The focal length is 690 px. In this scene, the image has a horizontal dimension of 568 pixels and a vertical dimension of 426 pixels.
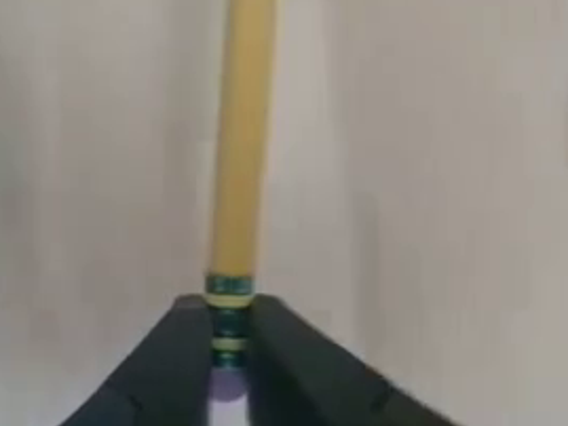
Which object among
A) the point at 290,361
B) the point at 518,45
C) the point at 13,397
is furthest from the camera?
the point at 518,45

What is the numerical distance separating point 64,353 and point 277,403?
0.055 meters

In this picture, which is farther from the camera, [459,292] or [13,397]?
[459,292]

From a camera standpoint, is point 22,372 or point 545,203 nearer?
point 22,372

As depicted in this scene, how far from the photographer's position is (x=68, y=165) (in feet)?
0.389

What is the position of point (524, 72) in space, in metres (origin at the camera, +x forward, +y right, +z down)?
(0.141, 0.045, -0.027)

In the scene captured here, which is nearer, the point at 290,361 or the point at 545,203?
the point at 290,361

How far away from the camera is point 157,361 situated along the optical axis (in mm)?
78

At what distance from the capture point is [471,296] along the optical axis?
142 mm

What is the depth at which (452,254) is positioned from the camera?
0.140 metres

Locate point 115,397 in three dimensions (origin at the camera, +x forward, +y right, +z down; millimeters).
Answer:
(68, -17, 19)

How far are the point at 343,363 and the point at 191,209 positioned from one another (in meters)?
0.053

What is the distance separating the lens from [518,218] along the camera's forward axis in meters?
0.143

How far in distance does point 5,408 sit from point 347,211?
2.88 inches

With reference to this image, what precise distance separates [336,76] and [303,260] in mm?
35

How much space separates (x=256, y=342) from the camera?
90 millimetres

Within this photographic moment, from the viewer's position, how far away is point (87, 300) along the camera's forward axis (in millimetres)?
122

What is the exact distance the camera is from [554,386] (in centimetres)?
14.9

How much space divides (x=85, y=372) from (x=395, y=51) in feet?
0.272

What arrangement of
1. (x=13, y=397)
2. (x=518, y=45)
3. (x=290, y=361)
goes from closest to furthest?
(x=290, y=361), (x=13, y=397), (x=518, y=45)

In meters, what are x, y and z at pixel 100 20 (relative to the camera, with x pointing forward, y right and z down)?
(0.118, -0.032, -0.034)

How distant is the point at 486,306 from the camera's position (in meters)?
0.143

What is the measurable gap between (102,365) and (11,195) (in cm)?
3.6
